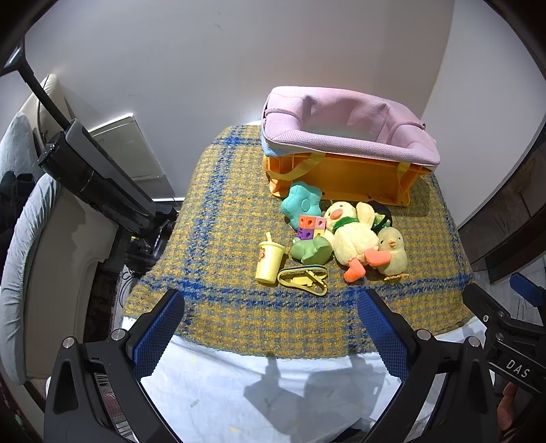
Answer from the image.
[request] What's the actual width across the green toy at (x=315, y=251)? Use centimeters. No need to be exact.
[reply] Around 4cm, I'd say.
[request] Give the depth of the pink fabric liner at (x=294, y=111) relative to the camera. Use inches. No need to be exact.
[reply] Depth: 12in.
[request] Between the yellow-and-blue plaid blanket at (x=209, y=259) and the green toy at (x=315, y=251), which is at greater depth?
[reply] That's the yellow-and-blue plaid blanket.
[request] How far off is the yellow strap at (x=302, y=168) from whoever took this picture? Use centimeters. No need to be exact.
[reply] About 31cm.
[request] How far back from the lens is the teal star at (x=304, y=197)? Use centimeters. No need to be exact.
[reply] Looks like 34cm.
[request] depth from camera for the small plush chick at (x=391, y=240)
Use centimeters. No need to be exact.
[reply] That's 27cm.
